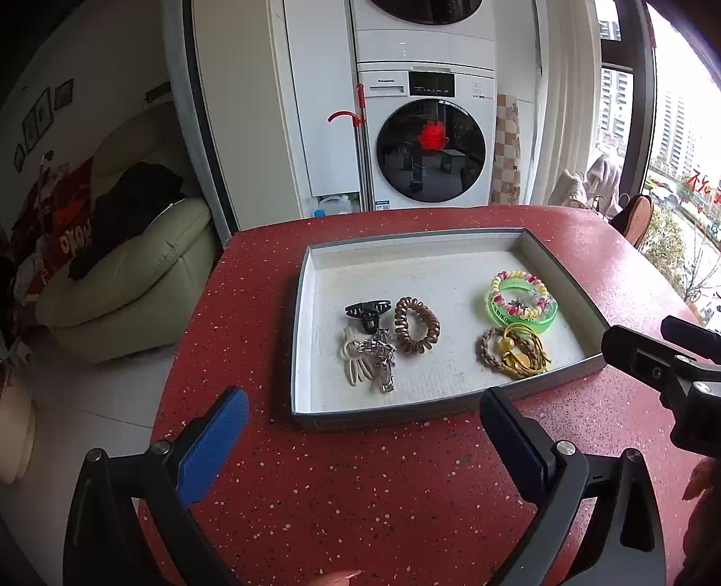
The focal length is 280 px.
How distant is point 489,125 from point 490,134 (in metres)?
0.043

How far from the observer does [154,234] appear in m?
0.667

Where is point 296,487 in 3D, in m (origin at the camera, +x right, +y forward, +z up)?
(-0.048, 0.165, -0.128)

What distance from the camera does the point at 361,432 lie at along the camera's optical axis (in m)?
0.194

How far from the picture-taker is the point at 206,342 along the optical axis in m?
0.275

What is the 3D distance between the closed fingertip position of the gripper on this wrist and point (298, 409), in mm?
76

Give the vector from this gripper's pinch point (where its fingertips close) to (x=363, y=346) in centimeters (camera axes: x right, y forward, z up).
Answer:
(0.0, 11.1, 0.1)

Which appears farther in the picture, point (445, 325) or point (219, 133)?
point (219, 133)

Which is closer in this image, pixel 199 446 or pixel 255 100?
pixel 199 446

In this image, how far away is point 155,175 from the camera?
84.0 cm

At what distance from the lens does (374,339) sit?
0.809ft

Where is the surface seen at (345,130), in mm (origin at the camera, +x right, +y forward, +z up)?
(-77, 1007, 752)

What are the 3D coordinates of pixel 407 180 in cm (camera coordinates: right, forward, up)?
(19.7, 114.8, 57.4)

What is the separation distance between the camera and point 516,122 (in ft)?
3.175

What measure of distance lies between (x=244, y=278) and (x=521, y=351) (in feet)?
1.124

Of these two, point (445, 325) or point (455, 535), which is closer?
point (455, 535)

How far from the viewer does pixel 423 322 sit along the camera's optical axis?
0.261m

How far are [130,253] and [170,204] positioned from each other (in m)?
0.270

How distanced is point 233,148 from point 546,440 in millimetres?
1025

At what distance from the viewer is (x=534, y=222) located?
404mm

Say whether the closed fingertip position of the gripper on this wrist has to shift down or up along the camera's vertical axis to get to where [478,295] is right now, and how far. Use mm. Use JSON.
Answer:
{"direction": "up", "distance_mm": 49}

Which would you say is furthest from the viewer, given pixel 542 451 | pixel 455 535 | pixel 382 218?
pixel 382 218

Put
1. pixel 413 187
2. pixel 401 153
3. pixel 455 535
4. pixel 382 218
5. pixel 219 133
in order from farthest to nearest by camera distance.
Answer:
pixel 413 187
pixel 401 153
pixel 219 133
pixel 382 218
pixel 455 535

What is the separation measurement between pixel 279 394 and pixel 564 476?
0.217 meters

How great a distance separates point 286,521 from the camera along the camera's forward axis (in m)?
0.146

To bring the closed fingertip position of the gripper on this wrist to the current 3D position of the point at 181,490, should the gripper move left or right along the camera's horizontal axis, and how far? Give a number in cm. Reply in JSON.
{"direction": "left", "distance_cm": 4.9}

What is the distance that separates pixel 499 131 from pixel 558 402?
1.320 m
